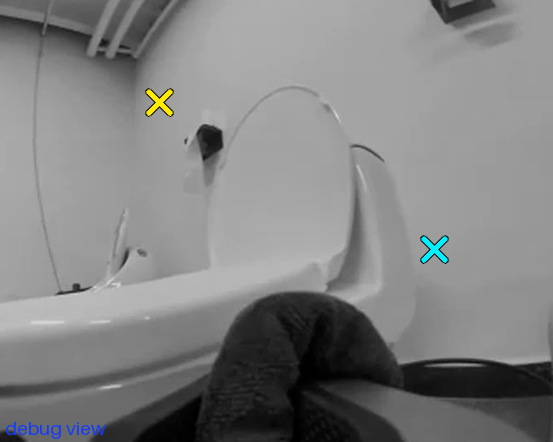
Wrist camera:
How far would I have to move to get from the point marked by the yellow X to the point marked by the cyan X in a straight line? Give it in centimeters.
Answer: 188.8 cm
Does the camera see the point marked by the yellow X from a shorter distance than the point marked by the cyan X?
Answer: no
